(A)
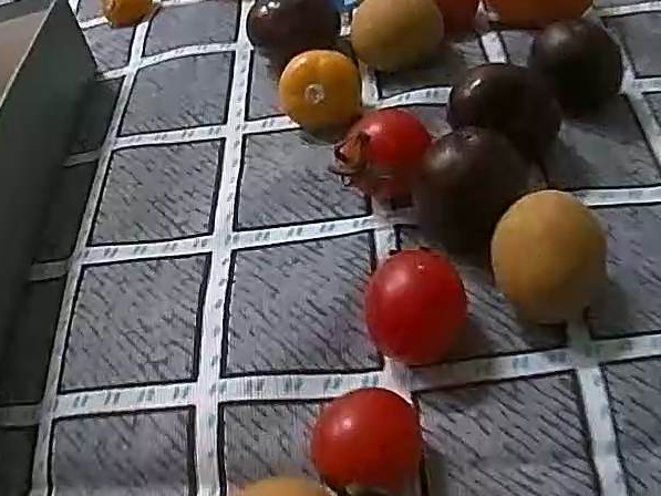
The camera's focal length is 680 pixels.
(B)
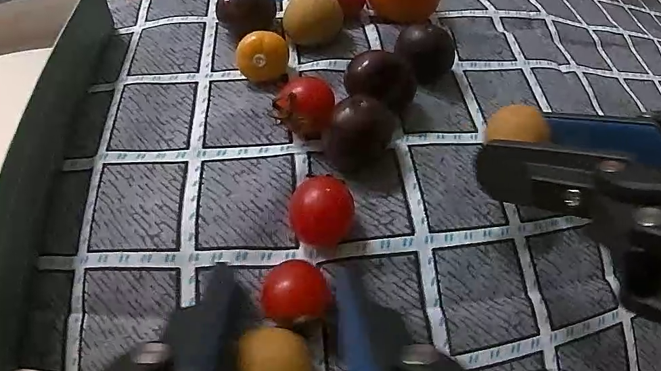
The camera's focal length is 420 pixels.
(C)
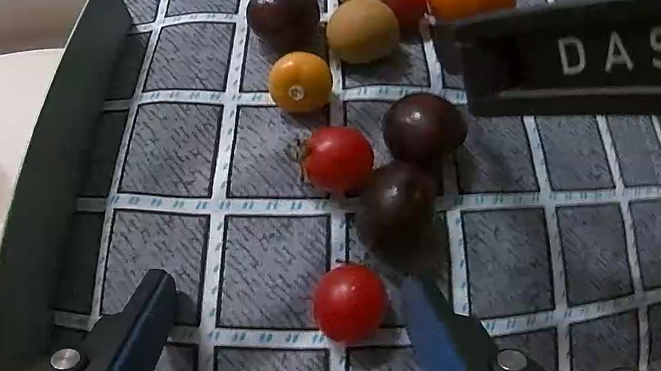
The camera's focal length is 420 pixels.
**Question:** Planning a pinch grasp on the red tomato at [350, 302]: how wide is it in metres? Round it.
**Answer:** 0.02 m

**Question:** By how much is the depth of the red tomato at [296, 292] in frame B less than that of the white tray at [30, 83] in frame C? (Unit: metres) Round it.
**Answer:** 0.05 m

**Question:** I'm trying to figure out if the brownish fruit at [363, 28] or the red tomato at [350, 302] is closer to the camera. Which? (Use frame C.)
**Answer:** the red tomato

